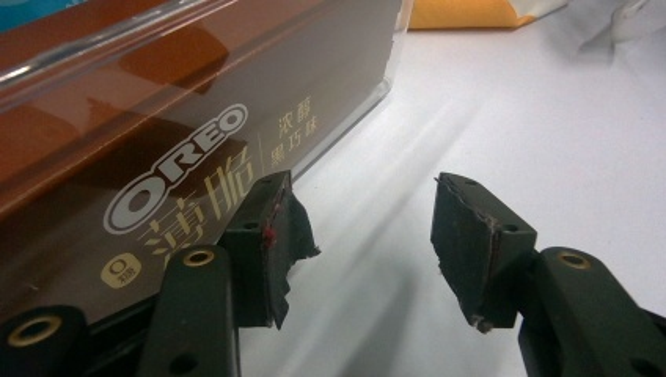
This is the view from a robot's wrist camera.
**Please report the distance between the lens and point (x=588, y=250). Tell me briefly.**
The distance from the camera to point (x=588, y=250) is 5.1 inches.

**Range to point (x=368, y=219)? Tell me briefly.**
The camera's distance to point (x=368, y=219) comes out to 5.1 inches.

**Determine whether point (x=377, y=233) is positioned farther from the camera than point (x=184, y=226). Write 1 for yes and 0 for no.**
1

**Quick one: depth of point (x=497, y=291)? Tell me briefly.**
Measured from the camera, point (x=497, y=291) is 2.8 inches away.

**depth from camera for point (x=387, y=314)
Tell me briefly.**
The z-distance from the camera to point (x=387, y=314) is 4.3 inches.

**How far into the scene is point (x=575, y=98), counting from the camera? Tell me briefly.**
The z-distance from the camera to point (x=575, y=98) is 7.2 inches.

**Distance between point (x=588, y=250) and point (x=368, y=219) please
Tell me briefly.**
distance from point (x=588, y=250) to point (x=368, y=219) is roughly 3.3 inches

